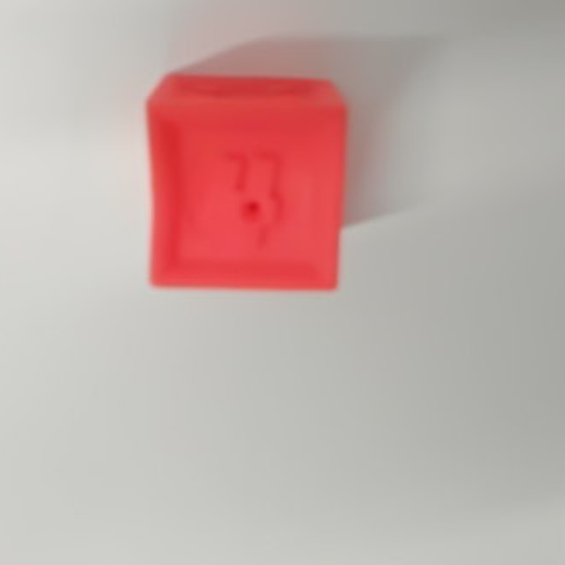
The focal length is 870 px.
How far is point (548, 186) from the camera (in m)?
0.288
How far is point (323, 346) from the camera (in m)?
0.305
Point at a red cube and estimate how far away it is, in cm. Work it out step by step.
Position in the image: (248, 150)
Opposite edges: (153, 179), (342, 184)
Size in pixels = √((342 − 153)² + (184 − 179)²) = 189 px
Physical size ≈ 5.1 cm
Distance = focal length × physical size ÷ size in pixels = 870 × 5.1 ÷ 189 = 23.5 cm
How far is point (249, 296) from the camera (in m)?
0.299
